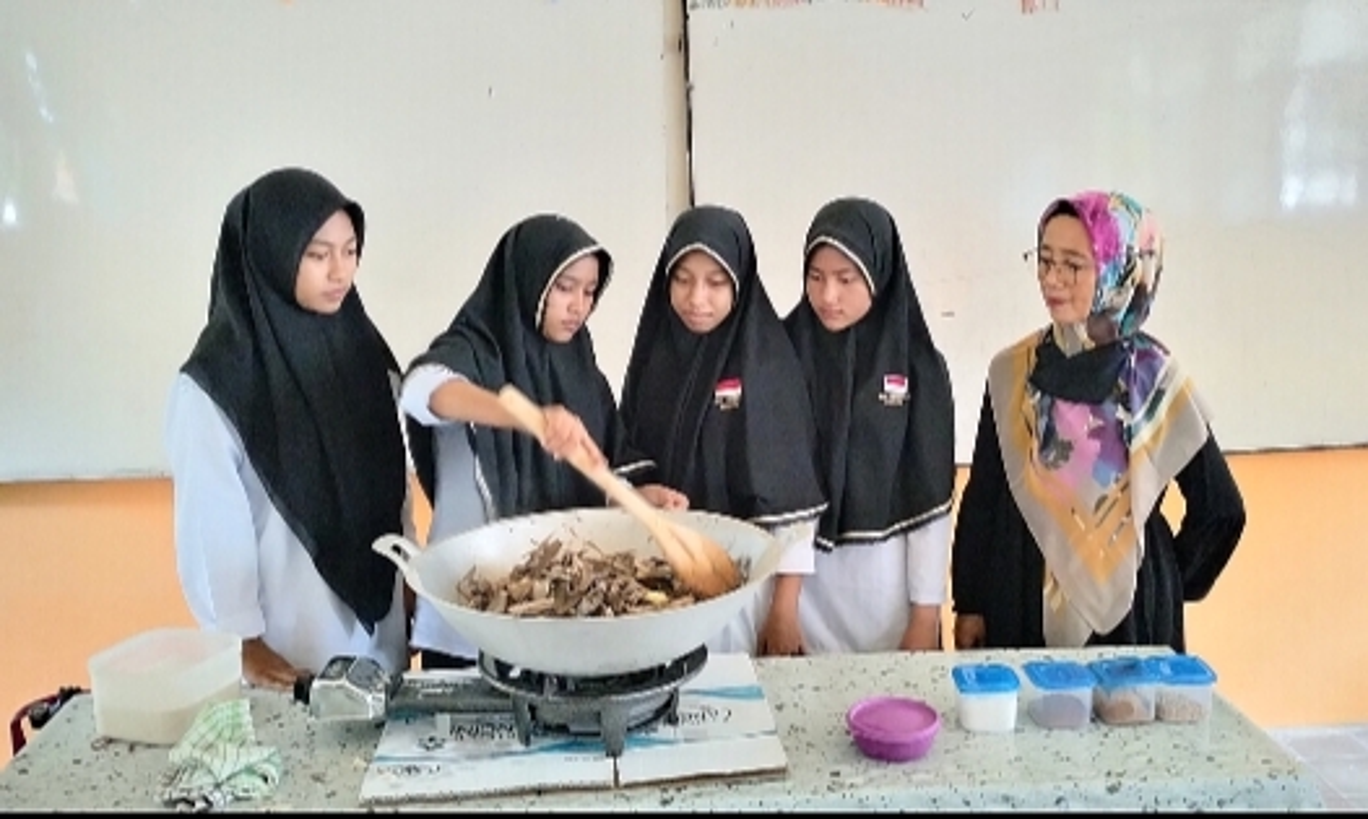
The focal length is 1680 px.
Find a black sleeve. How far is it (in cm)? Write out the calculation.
Position in the image: (976, 518)
Edges: (966, 612), (986, 388)
Size in the image = √((986 - 966)² + (612 - 388)²) = 225 px
True size ≈ 43.0 cm
Distance = focal length · true size / size in the image = 1680 · 43.0 / 225 = 321.1 cm
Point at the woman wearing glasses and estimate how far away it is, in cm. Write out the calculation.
Position in the image: (1088, 456)
Edges: (1078, 643), (1109, 196)
Size in the image = √((1109 - 1078)² + (643 - 196)²) = 448 px
True size ≈ 80.5 cm
Distance = focal length · true size / size in the image = 1680 · 80.5 / 448 = 301.9 cm
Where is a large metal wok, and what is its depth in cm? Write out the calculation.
Position in the image: (581, 633)
Edges: (378, 549), (752, 591)
Size in the image = √((752 - 378)² + (591 - 549)²) = 376 px
True size ≈ 50.9 cm
Distance = focal length · true size / size in the image = 1680 · 50.9 / 376 = 227.4 cm
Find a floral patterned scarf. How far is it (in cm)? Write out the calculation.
Position in the image: (1093, 425)
Edges: (1078, 643), (1114, 196)
Size in the image = √((1114 - 1078)² + (643 - 196)²) = 448 px
True size ≈ 80.1 cm
Distance = focal length · true size / size in the image = 1680 · 80.1 / 448 = 300.4 cm
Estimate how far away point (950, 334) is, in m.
3.991
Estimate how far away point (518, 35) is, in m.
3.817
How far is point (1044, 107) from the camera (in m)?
3.913
